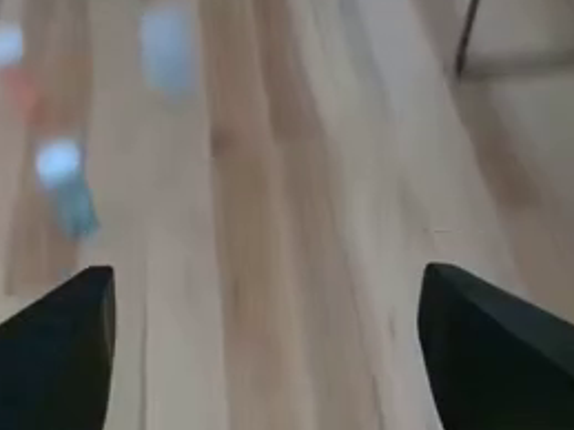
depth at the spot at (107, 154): 501 millimetres
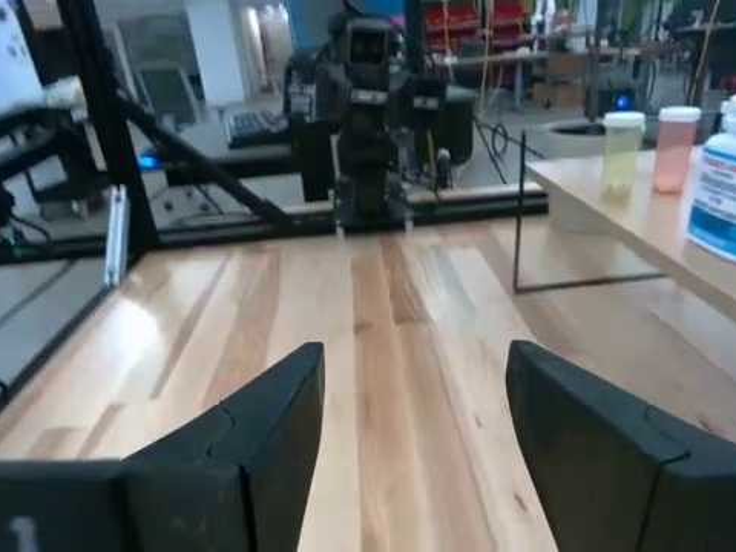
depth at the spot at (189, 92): 4067 millimetres
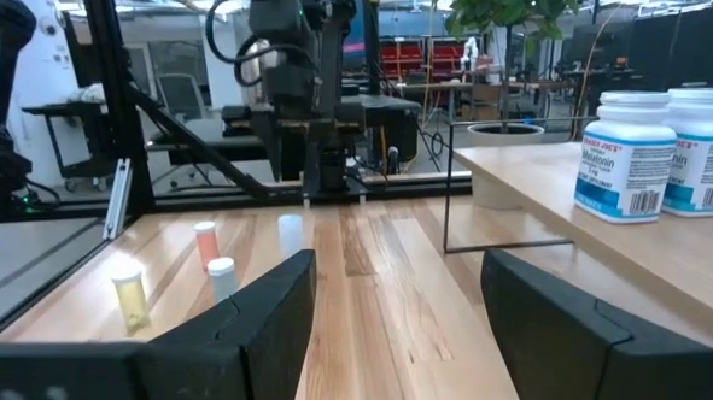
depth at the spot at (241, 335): 61 millimetres
